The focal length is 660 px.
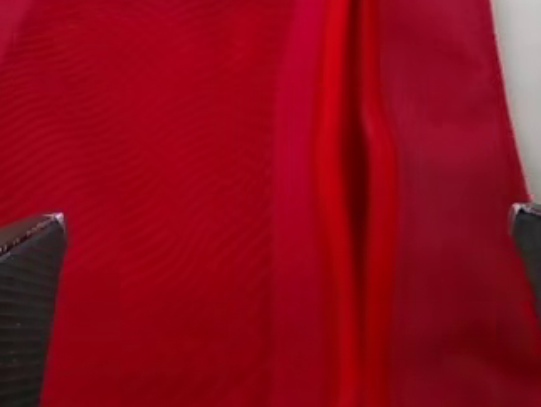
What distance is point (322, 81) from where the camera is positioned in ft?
0.57

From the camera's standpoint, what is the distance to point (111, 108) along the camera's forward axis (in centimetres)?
19.0

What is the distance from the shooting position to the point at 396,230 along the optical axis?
0.15 meters

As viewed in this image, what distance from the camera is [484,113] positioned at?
0.16 metres

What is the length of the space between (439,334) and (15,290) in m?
0.08

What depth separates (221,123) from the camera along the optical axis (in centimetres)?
17.9

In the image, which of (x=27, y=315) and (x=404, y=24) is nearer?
(x=27, y=315)

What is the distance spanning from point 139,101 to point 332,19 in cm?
6.0

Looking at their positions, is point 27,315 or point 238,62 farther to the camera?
point 238,62

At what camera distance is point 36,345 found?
84 millimetres

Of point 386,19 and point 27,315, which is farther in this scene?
point 386,19

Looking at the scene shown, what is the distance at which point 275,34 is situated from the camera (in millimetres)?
193

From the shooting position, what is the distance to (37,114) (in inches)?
7.69

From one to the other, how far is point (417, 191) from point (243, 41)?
0.07m

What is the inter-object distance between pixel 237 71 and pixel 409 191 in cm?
6.6

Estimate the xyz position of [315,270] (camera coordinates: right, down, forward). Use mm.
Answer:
(10, 14, 144)

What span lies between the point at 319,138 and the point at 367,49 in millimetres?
32

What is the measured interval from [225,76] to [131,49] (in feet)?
0.11

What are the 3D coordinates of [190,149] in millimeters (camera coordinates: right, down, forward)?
(-22, -14, 176)

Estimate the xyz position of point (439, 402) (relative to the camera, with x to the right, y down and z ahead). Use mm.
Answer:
(31, 36, 124)

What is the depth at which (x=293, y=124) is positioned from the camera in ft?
0.56
